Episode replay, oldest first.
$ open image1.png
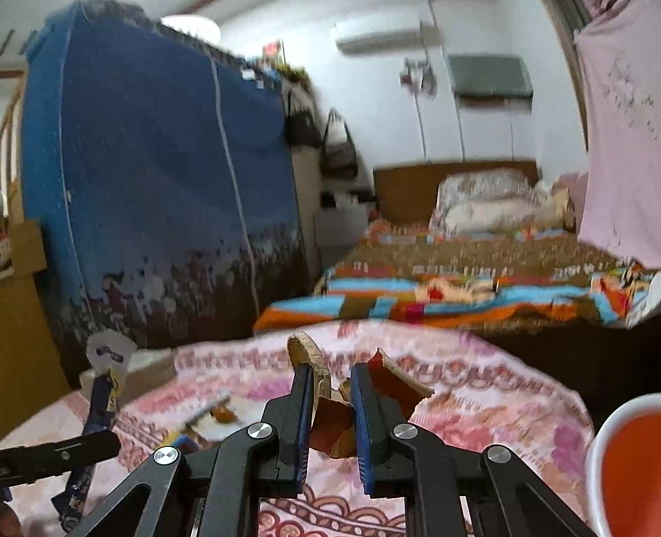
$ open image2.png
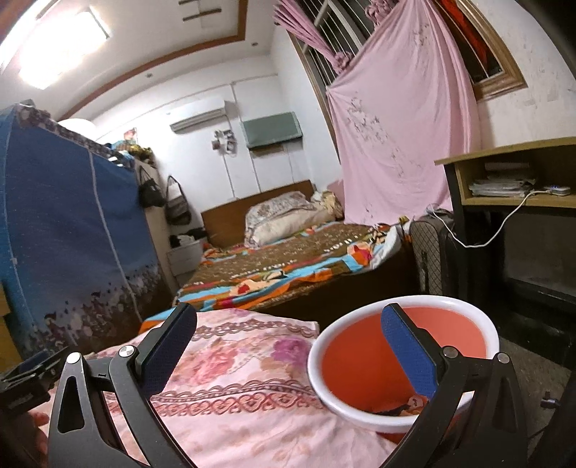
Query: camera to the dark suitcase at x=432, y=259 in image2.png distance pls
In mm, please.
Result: 710 millimeters.
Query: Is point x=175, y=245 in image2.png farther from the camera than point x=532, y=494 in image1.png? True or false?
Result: True.
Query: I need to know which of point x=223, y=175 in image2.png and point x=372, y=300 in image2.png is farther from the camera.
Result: Point x=223, y=175 in image2.png.
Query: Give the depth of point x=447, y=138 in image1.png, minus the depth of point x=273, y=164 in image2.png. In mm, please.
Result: -429 millimeters.
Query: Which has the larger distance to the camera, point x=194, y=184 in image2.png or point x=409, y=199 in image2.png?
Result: Point x=194, y=184 in image2.png.
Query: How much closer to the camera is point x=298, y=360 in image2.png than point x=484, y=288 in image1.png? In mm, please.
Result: 562 millimeters.
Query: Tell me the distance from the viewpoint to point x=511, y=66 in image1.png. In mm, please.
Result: 1871 millimeters.
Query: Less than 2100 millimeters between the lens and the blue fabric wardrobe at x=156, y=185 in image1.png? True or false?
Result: True.
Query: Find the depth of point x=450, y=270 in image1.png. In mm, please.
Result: 1083 millimeters.
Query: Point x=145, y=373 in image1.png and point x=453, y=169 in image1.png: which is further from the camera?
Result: Point x=453, y=169 in image1.png.
